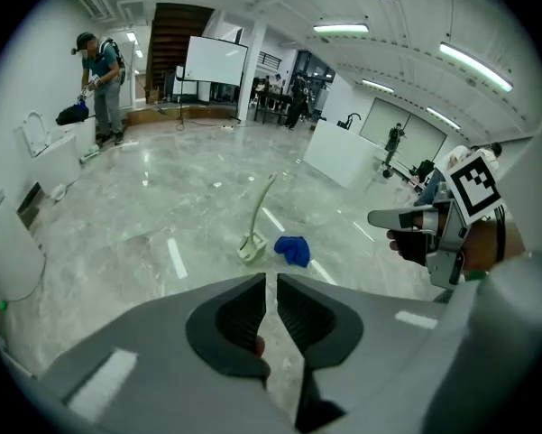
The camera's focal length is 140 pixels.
1. What's the distance to point 150,214 from the camera position in metres? Return JSON.
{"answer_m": 0.61}
2. Distance between point 162,279 and point 150,214 please
[metres] Return JSON.
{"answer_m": 0.40}
3. Find the depth of point 193,116. [metres] Return JSON.
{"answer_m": 2.28}
4. How much further away from here is point 246,117 than point 357,244 in metres? Return JSON.
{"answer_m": 2.33}
5. Tell me the distance from the viewpoint to point 157,170. [metres] Return JSON.
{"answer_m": 0.87}
6. Range to point 162,279 in metres? Return JSON.
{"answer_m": 0.44}
7. How far away does point 276,272 sit from the point where this was shot in metres? Return JSON.
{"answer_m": 0.59}
8. how far point 357,244 from point 157,170
[metres] Return JSON.
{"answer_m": 1.60}
